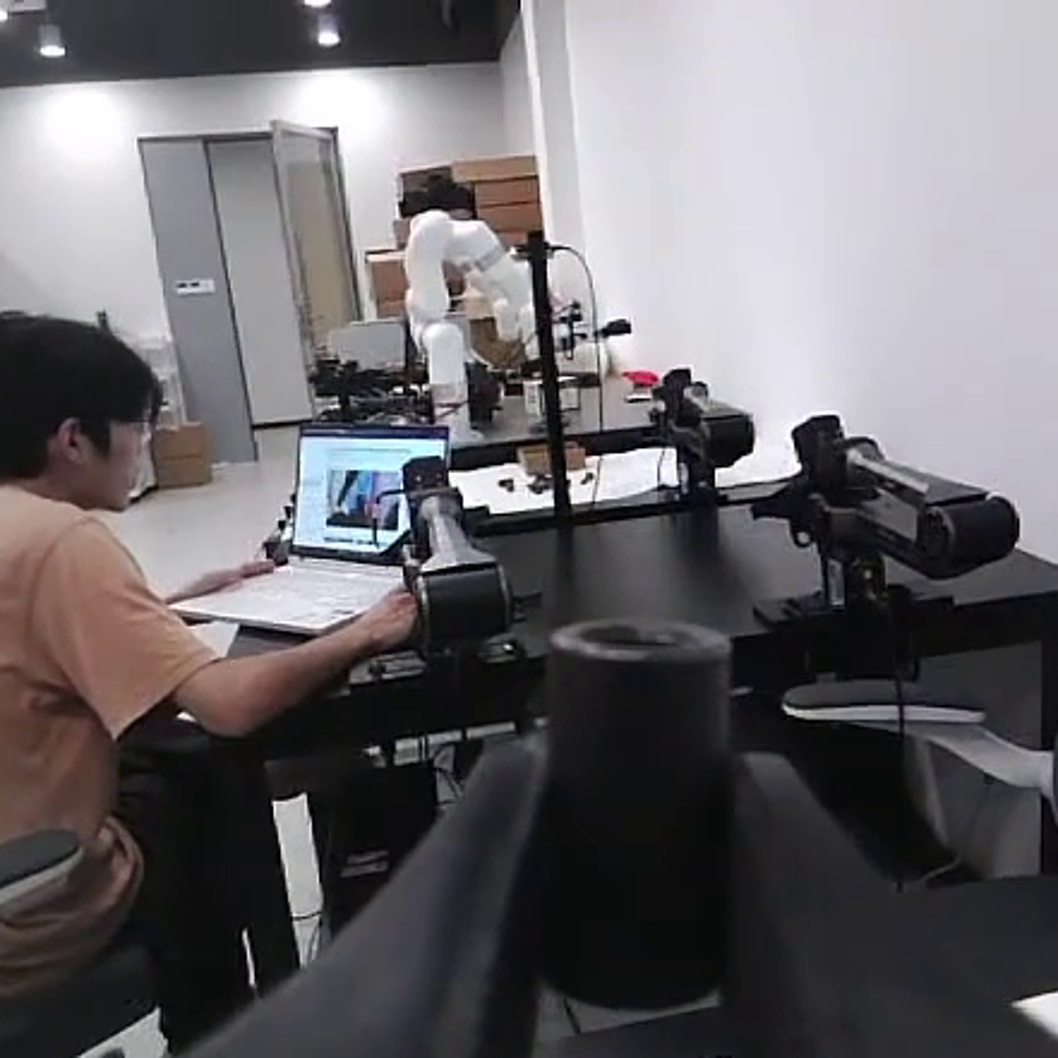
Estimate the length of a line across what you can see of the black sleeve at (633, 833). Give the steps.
Real span: about 3.6 cm
Edge pixels: (628, 1009), (641, 623)
Span in the image = sqrt((641 - 628)^2 + (1009 - 623)^2) = 386 px
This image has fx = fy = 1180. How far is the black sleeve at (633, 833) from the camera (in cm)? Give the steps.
Depth = focal length * real span / span in the image = 1180 * 3.6 / 386 = 11.0 cm
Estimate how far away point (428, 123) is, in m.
6.471
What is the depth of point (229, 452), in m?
6.782
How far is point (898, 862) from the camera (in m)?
2.231
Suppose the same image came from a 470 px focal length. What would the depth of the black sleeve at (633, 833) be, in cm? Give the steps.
Depth = focal length * real span / span in the image = 470 * 3.6 / 386 = 4.4 cm
